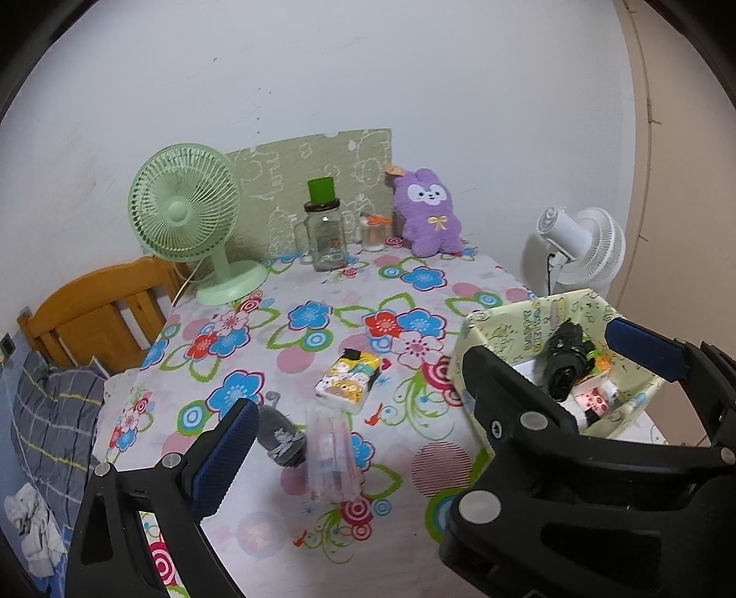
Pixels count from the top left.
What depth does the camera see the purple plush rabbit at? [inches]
22 inches
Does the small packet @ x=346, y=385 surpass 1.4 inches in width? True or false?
true
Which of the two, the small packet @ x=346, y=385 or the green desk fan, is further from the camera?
the green desk fan
